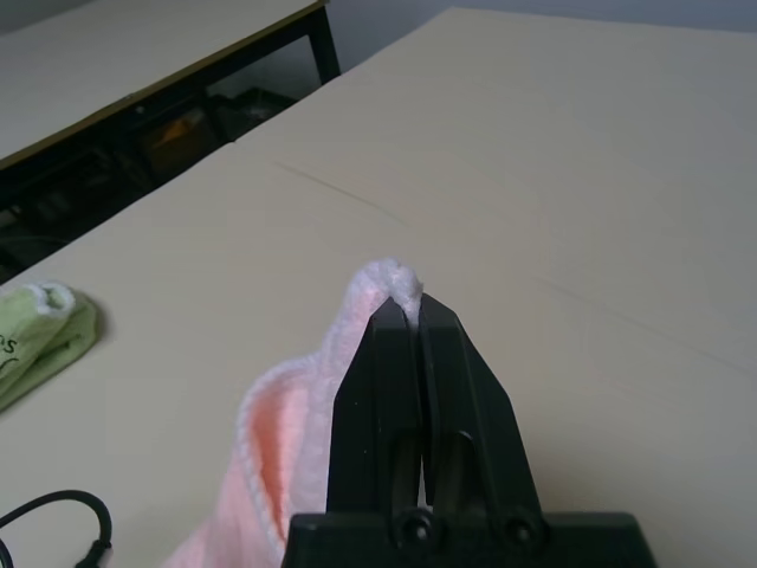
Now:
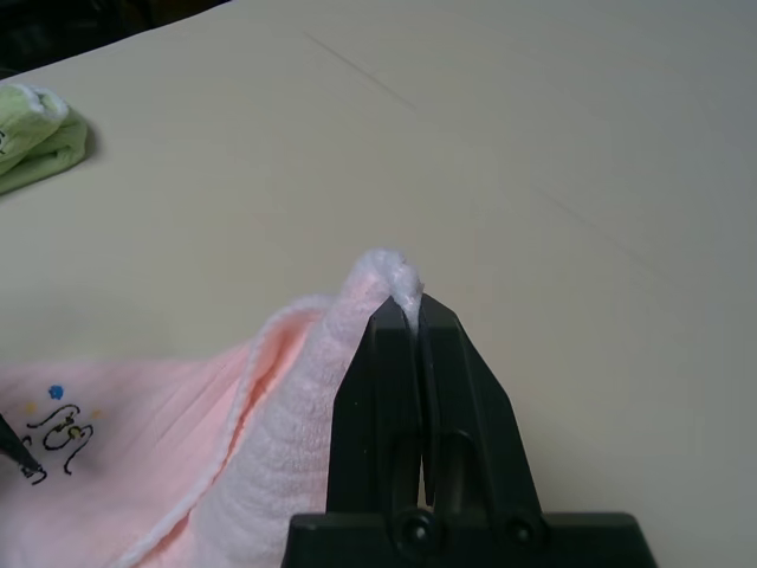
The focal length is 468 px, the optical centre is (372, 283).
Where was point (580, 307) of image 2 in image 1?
[631, 411]
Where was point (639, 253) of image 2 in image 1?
[679, 334]
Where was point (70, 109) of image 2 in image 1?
[77, 297]
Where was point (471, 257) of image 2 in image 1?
[499, 375]
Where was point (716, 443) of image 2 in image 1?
out of view
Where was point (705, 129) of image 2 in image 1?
[708, 179]
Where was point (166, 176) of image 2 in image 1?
[175, 345]
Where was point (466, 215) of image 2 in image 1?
[484, 328]
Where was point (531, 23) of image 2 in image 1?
[503, 107]
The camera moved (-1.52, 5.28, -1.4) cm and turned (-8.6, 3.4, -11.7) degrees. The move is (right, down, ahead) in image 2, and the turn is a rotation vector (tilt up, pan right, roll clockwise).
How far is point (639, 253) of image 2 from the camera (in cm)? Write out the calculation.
In image 1: (679, 334)
Lens distortion: small
With the camera's turn undone = (679, 334) rotated by (8.6, -3.4, 11.7) degrees = (628, 319)
Shift in y = 319 - 253 = 66 px
Pixels from centre = 319 - 283 = 36 px
Depth = (focal length · move down - pixels from centre · move ahead) / shift = (468 · 5.28 - 36 · (-1.4)) / 66 = (2471.04 - (-50.4)) / 66 = 2521.44 / 66 = 38.2 cm
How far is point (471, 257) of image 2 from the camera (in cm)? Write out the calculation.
In image 1: (499, 375)
Lens distortion: small
With the camera's turn undone = (499, 375) rotated by (8.6, -3.4, 11.7) degrees = (454, 323)
Shift in y = 323 - 257 = 66 px
Pixels from centre = 323 - 283 = 40 px
Depth = (focal length · move down - pixels from centre · move ahead) / shift = (468 · 5.28 - 40 · (-1.4)) / 66 = (2471.04 - (-56)) / 66 = 2527.04 / 66 = 38.3 cm
